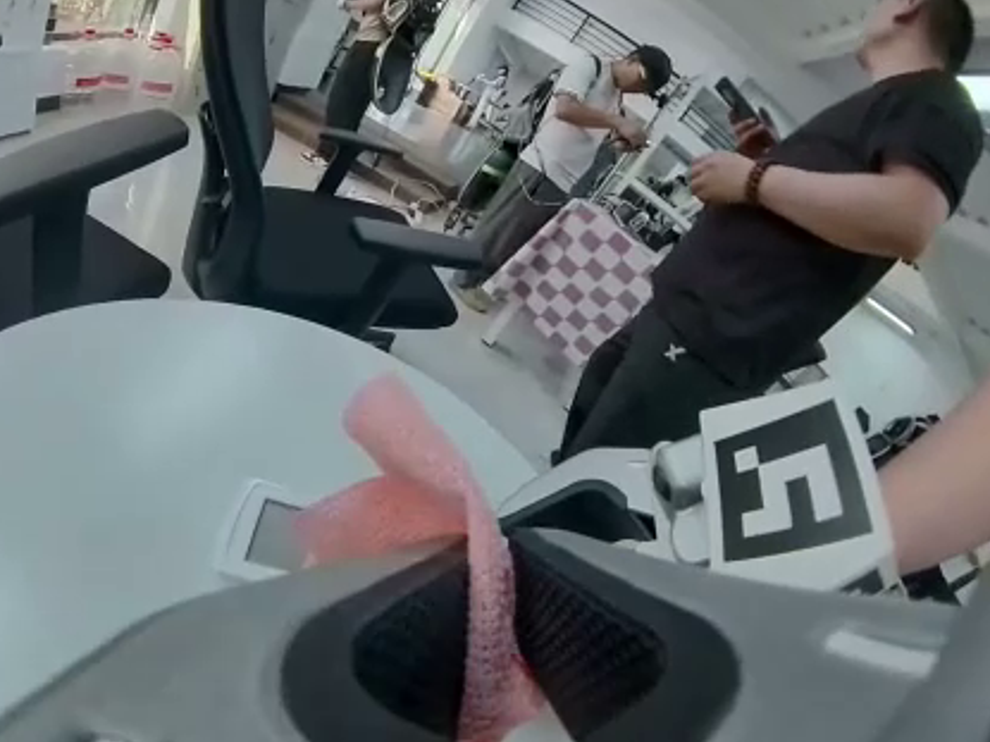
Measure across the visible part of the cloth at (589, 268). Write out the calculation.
True span ≈ 52.3 cm
Edges: (535, 323), (626, 232)
Span in pixels = √((626 - 535)² + (323 - 232)²) = 129 px
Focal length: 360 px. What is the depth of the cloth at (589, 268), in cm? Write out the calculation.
Distance from the camera = focal length · true span / span in pixels = 360 · 52.3 / 129 = 146.0 cm
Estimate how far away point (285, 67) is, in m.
2.401
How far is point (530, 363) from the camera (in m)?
1.774
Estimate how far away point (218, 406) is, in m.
0.191
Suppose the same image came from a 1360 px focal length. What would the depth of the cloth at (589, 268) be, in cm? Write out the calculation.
Distance from the camera = focal length · true span / span in pixels = 1360 · 52.3 / 129 = 551.4 cm
